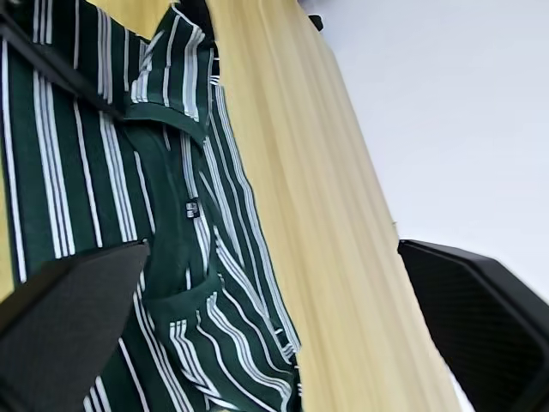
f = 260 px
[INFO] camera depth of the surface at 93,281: 6.4 centimeters.
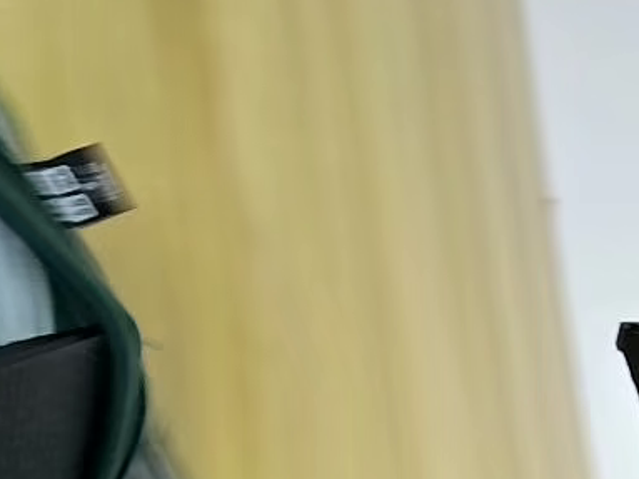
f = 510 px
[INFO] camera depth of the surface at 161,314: 17.9 centimeters.
